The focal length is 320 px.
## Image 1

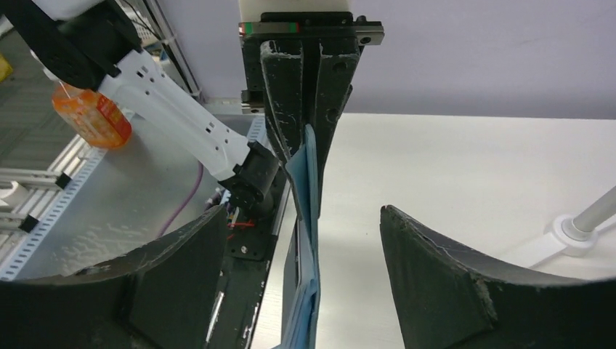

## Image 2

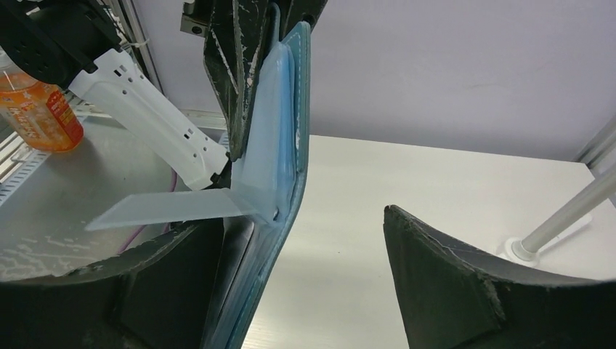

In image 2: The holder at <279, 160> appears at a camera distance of 11.8 cm.
